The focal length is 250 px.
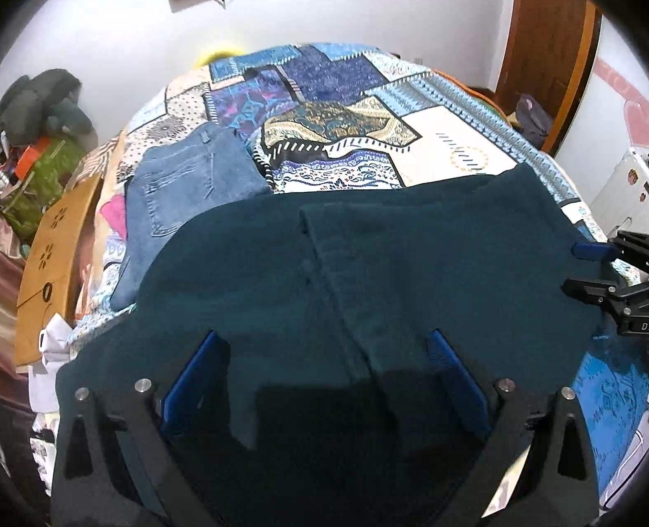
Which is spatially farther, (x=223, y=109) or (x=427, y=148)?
(x=223, y=109)

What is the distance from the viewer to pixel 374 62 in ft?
1.497

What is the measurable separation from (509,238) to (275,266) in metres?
0.179

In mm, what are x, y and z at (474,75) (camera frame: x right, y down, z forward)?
(1272, -1577, 1408)

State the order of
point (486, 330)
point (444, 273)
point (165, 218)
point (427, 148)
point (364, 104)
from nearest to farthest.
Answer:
point (486, 330) < point (444, 273) < point (165, 218) < point (427, 148) < point (364, 104)

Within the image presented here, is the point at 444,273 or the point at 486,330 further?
the point at 444,273

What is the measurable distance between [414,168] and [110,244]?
475mm

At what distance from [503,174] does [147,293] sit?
13.41 inches

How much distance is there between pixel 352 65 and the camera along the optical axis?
18.50 inches

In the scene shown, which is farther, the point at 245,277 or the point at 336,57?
the point at 336,57

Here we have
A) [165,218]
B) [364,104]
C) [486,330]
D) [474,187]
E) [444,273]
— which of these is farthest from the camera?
[364,104]

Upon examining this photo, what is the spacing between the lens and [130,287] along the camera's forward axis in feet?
0.779

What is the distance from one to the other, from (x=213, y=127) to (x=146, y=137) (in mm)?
229

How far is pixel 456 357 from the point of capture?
0.279 feet

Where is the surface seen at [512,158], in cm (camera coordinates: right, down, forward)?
(25.8, -14.3, 25.5)

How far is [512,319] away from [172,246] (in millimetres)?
256

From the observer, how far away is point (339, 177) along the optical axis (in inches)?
10.75

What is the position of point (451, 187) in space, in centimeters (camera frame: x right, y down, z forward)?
(11.4, -6.9, 20.2)

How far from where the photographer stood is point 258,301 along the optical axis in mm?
147

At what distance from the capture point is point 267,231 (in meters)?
0.176

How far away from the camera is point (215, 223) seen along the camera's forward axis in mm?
189

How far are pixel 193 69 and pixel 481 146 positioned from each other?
4.752 feet

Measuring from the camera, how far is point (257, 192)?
23.1cm
